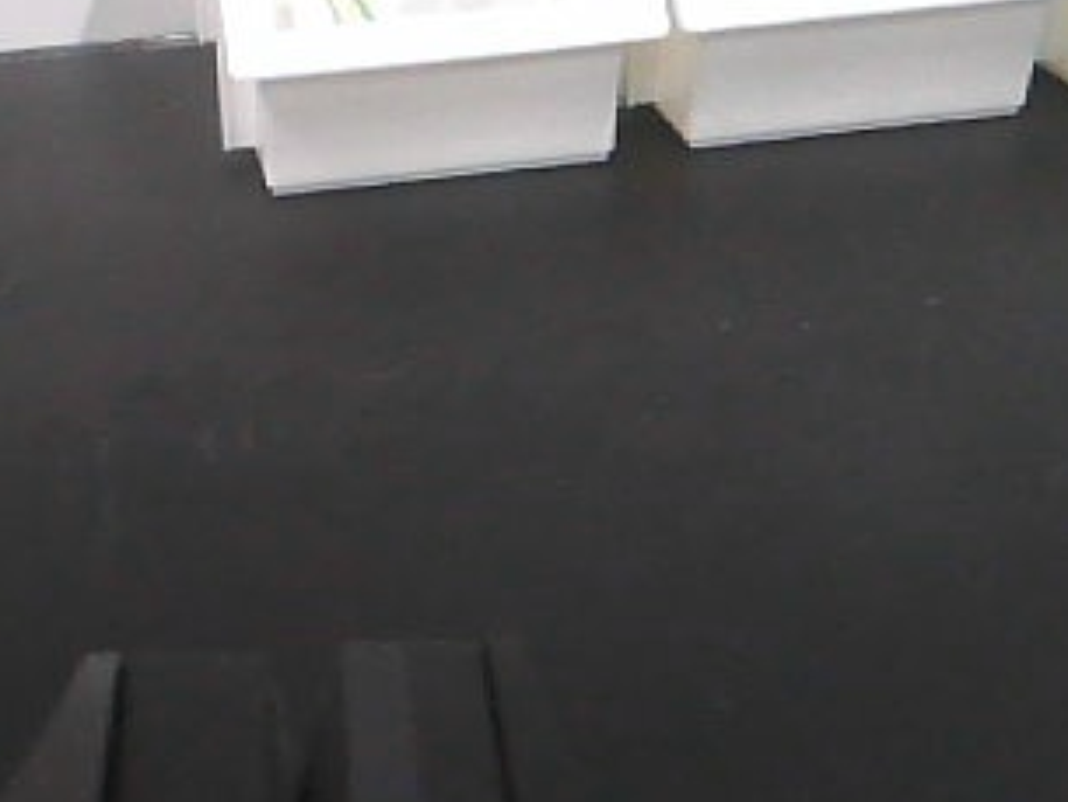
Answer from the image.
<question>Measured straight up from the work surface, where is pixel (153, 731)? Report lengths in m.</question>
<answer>0.179 m</answer>
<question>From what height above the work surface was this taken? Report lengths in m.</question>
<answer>0.250 m</answer>
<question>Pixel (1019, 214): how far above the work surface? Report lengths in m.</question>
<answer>0.000 m</answer>
